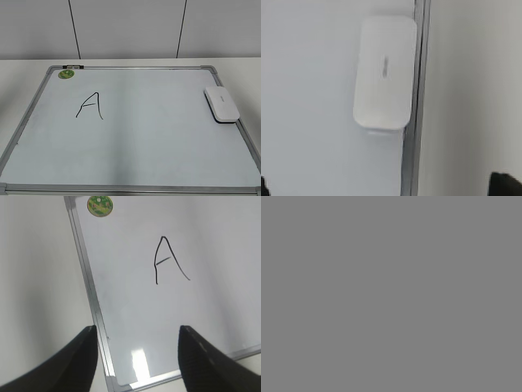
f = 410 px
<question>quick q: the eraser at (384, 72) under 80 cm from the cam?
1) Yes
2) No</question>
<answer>1) Yes</answer>
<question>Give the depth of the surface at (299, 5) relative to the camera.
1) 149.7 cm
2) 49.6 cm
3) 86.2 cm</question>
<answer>2) 49.6 cm</answer>
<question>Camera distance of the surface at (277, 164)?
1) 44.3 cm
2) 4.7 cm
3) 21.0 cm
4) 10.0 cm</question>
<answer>1) 44.3 cm</answer>
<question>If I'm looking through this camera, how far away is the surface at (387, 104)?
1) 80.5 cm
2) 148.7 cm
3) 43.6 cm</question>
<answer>3) 43.6 cm</answer>
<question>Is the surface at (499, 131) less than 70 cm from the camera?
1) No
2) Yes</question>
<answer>2) Yes</answer>
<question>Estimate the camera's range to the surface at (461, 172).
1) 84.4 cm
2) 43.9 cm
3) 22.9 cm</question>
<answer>2) 43.9 cm</answer>
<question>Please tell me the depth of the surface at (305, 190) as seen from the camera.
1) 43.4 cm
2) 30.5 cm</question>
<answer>1) 43.4 cm</answer>
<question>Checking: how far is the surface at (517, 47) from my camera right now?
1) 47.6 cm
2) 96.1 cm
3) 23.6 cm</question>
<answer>1) 47.6 cm</answer>
